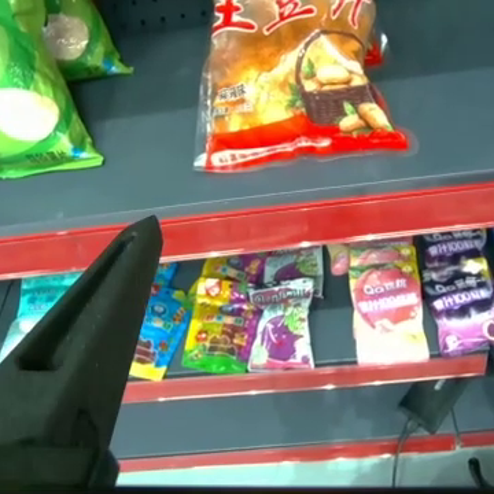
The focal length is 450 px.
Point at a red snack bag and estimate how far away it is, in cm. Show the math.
Location: (291, 100)
Opposite edges: (202, 85), (372, 85)
Apparent size = 372 - 202 = 170 px
True size ~ 14.8 cm
Depth = focal length * true size / apparent size = 450 * 14.8 / 170 = 39.2 cm
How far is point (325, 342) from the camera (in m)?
0.732
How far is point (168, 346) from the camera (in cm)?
74.6
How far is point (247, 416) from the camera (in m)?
1.056
